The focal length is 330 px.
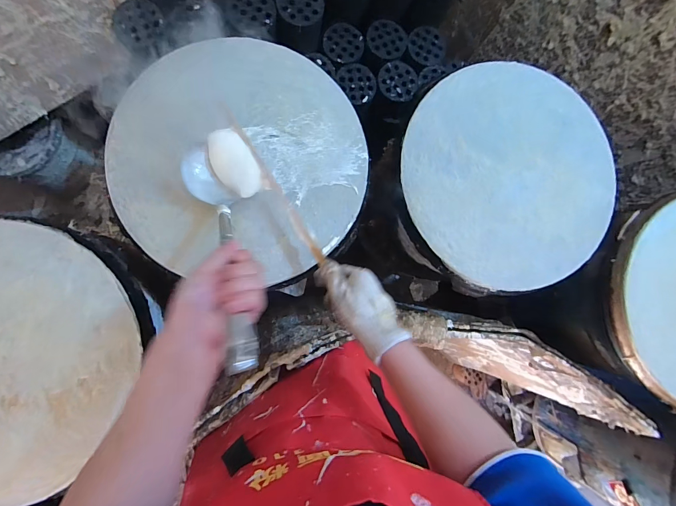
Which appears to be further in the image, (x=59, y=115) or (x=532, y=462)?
(x=59, y=115)

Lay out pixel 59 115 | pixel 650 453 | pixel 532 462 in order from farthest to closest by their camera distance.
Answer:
1. pixel 59 115
2. pixel 650 453
3. pixel 532 462

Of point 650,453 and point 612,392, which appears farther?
point 650,453

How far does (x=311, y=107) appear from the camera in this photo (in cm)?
52.8

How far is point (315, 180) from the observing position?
513 mm

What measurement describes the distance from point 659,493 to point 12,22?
5.603 ft

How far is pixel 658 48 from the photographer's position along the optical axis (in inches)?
32.28

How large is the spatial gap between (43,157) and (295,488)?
3.718ft

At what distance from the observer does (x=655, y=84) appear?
2.806ft

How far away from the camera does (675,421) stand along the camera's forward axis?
2.294 ft

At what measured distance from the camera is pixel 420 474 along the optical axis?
0.289 m

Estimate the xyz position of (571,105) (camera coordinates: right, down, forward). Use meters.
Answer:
(0.415, -0.265, 0.614)

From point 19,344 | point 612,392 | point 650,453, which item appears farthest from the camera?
point 650,453

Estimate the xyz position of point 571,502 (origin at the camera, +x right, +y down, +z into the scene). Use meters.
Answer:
(0.198, 0.213, 0.293)

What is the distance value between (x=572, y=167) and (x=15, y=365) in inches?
35.21

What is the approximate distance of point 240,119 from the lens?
0.500 meters

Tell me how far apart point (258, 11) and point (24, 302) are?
67.5 centimetres

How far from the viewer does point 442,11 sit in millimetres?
803

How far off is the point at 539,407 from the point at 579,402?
29.0cm

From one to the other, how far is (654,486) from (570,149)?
0.741 m

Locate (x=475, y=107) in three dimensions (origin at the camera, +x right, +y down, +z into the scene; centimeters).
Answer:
(23.1, -24.5, 57.4)

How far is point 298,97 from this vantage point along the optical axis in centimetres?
52.7

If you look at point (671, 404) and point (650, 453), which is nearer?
point (671, 404)
